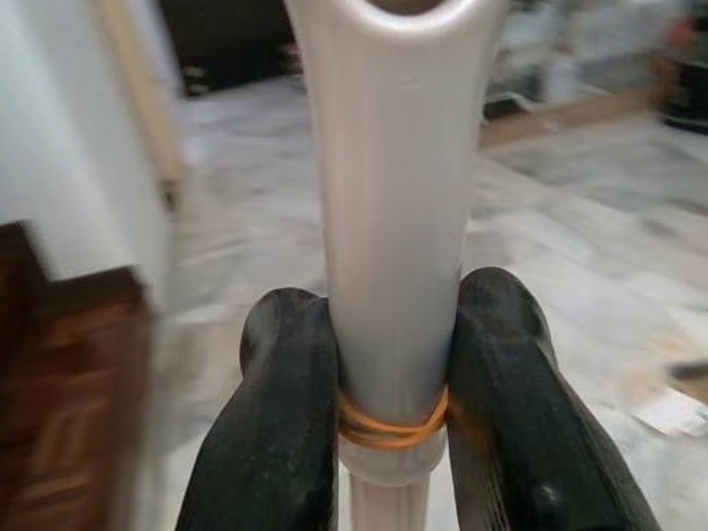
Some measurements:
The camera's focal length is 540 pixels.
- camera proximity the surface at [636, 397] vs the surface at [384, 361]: surface at [384, 361]
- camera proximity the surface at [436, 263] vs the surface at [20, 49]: surface at [436, 263]
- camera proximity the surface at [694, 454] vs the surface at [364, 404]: surface at [364, 404]
